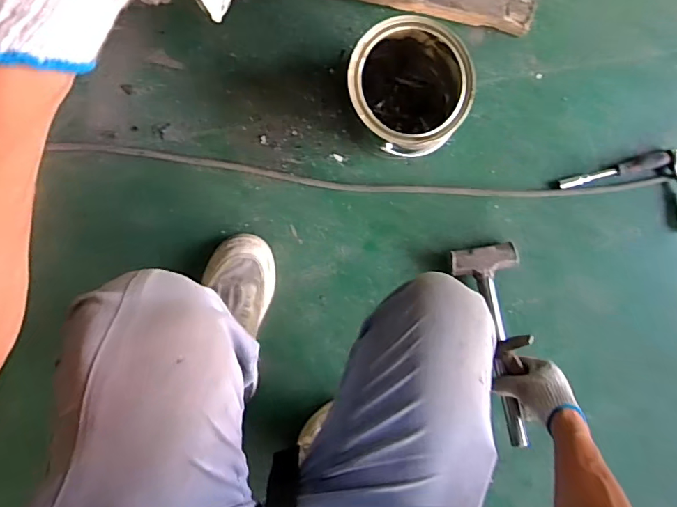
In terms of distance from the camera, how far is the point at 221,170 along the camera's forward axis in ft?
2.564

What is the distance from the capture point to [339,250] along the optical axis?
0.790 m

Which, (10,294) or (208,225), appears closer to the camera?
(10,294)

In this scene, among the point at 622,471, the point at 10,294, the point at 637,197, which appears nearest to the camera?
the point at 10,294

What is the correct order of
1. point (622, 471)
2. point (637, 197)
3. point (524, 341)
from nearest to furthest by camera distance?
point (524, 341) → point (637, 197) → point (622, 471)

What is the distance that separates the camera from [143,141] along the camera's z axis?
0.774 metres

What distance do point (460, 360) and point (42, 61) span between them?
1.416 feet

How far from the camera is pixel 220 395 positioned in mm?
363

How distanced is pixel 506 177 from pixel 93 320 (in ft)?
2.101

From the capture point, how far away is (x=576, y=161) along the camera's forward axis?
2.599 feet

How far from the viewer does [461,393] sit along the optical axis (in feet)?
1.623

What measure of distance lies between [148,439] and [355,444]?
0.235 meters

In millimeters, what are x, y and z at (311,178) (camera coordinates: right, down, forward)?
(-42, -119, 782)

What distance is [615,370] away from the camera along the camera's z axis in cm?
84.7

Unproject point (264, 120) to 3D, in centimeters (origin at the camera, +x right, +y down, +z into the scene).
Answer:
(-11.3, -20.8, 77.4)

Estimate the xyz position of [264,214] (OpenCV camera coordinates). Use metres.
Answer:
(-0.114, -0.062, 0.779)

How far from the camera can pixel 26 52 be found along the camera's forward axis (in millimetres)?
162

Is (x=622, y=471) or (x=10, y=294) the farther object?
(x=622, y=471)

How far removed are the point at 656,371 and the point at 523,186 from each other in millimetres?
429

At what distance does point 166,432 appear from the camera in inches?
13.21

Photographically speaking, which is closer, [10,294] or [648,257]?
[10,294]

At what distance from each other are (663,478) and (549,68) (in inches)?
29.82

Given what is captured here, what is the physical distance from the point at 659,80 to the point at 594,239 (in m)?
0.275
